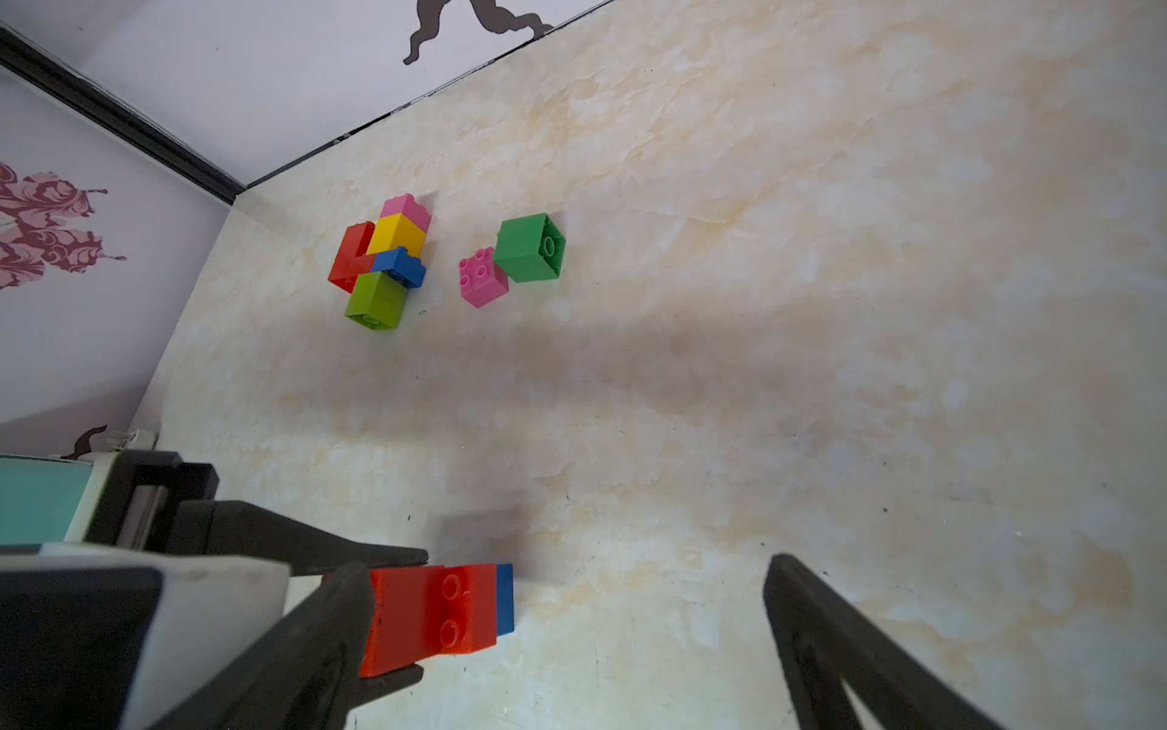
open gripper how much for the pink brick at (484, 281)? 3 cm
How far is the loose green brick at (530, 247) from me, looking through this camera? 28 cm
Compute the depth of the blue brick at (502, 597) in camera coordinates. 21 cm
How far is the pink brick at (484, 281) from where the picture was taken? 31 cm
